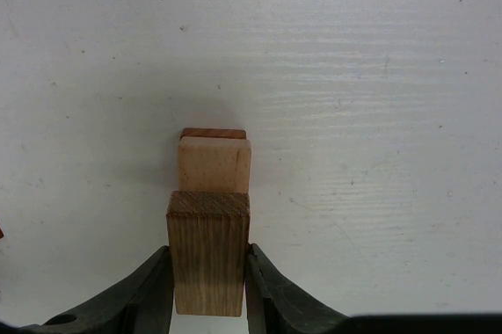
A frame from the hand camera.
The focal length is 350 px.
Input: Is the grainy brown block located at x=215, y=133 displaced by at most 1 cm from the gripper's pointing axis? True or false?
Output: false
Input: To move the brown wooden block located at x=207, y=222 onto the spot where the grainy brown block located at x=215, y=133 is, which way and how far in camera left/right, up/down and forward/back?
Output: right: 0.2 cm, up: 3.9 cm, forward: 2.9 cm
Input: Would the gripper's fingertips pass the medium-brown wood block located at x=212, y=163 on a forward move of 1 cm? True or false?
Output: false
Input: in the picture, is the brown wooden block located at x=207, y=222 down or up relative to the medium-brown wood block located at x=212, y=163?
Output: down
